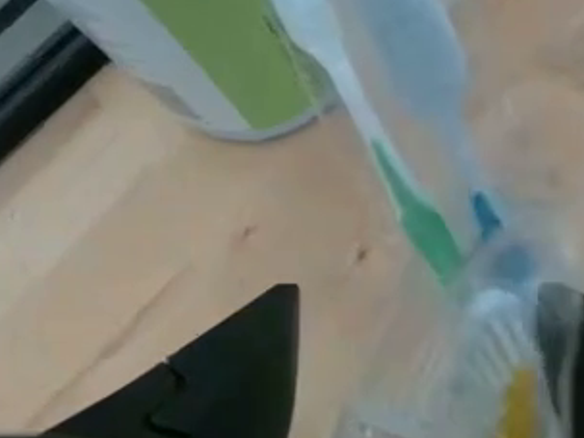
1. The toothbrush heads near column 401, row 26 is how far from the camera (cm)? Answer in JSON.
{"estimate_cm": 8.6}
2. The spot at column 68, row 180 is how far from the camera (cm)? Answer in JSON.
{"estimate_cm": 31.2}
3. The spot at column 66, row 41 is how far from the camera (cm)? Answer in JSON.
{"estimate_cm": 31.4}
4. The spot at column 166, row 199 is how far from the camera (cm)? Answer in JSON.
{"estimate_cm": 29.3}
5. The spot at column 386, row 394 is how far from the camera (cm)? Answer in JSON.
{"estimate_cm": 23.9}
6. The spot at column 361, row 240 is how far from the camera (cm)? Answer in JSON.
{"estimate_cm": 25.8}
